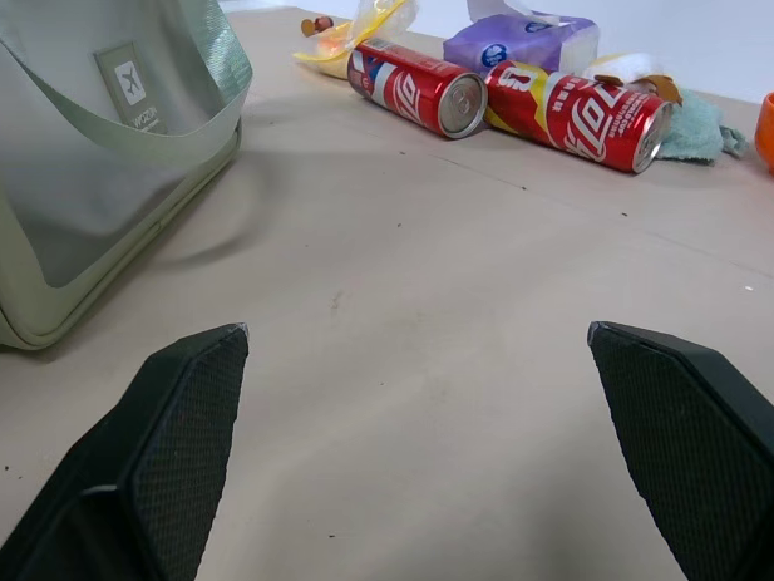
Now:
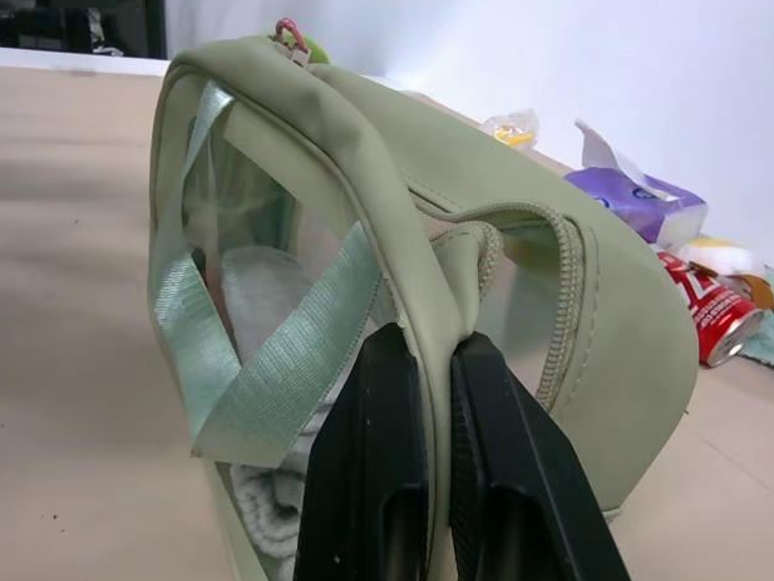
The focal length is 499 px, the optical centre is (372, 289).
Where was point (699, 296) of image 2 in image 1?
[611, 106]
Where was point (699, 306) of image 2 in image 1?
[613, 115]
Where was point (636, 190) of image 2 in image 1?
[528, 25]
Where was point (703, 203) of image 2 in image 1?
[593, 25]
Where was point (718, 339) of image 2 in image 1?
[636, 142]
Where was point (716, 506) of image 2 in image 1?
[670, 281]
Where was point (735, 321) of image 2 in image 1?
[648, 119]
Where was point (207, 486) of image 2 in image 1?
hidden
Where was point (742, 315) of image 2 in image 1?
[652, 112]
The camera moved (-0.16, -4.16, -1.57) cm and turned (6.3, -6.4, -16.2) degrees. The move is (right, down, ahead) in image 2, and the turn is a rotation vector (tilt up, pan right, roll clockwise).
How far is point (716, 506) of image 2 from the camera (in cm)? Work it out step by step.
Match in image 1: (670, 281)
Lens distortion: small
Corrected for the turn = (670, 281) rotated by (-6.3, 6.4, 16.2) degrees = (737, 437)
Disparity in y = 437 - 506 = -69 px
Pixels from centre = 437 - 289 = 148 px
Depth = (focal length * move down - pixels from centre * move ahead) / disparity = (499 * (-4.16) - 148 * (-1.57)) / (-69) = (-2075.84 - (-232.36)) / (-69) = -1843.48 / (-69) = 26.7 cm
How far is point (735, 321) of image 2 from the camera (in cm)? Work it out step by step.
Match in image 1: (648, 119)
Lens distortion: small
Corrected for the turn = (648, 119) rotated by (-6.3, 6.4, 16.2) degrees = (750, 262)
Disparity in y = 262 - 321 = -59 px
Pixels from centre = 262 - 289 = -27 px
Depth = (focal length * move down - pixels from centre * move ahead) / disparity = (499 * (-4.16) - (-27) * (-1.57)) / (-59) = (-2075.84 - 42.39) / (-59) = -2118.23 / (-59) = 35.9 cm
